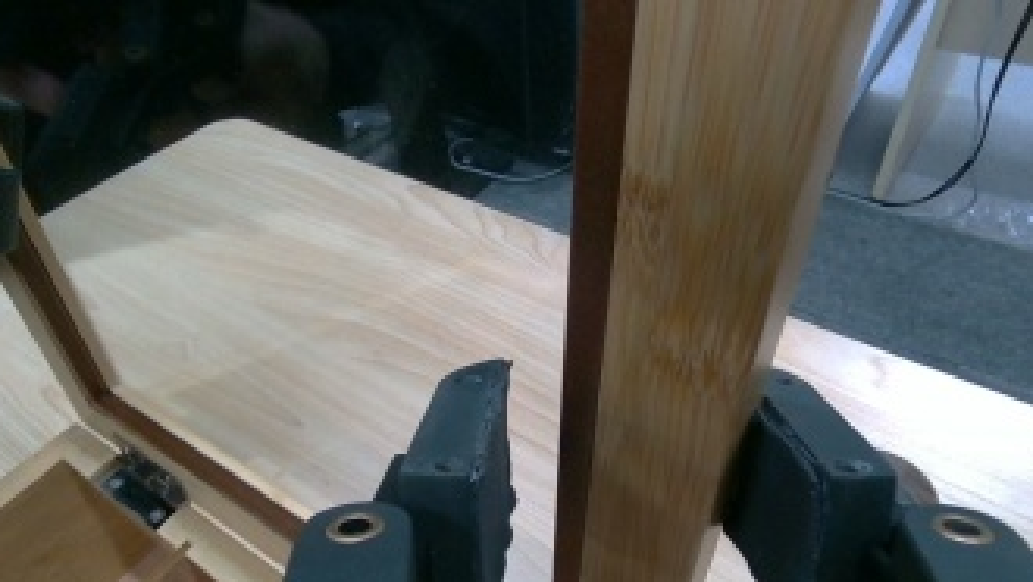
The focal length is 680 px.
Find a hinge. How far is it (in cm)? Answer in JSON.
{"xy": [142, 486], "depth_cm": 22.9}
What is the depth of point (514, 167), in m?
1.57
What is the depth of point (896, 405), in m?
0.32
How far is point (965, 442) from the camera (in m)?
0.31
